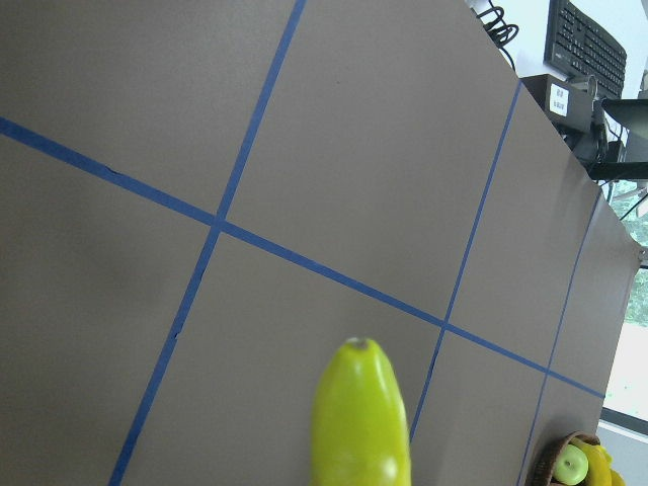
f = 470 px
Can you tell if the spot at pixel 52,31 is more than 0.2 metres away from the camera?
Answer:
Yes.
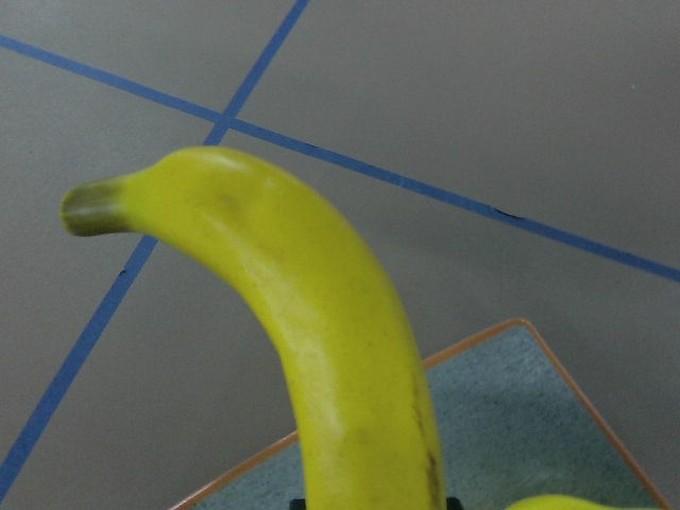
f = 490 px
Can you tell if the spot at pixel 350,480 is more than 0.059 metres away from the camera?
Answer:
Yes.
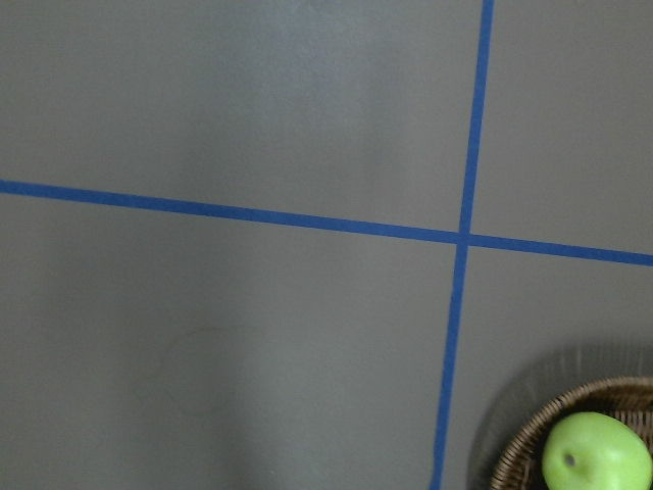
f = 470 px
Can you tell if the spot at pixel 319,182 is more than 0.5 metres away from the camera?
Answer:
No.
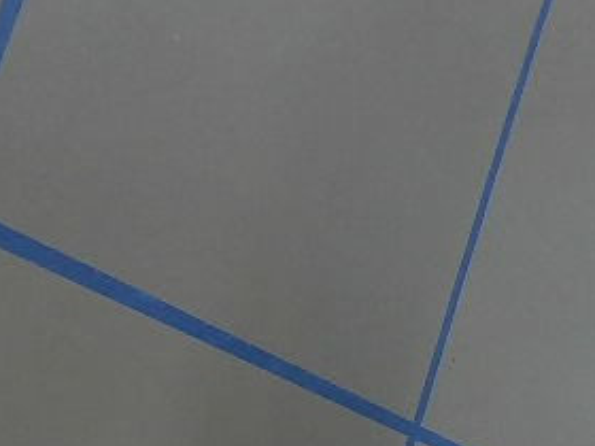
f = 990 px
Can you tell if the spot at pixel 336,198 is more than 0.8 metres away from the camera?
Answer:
No.
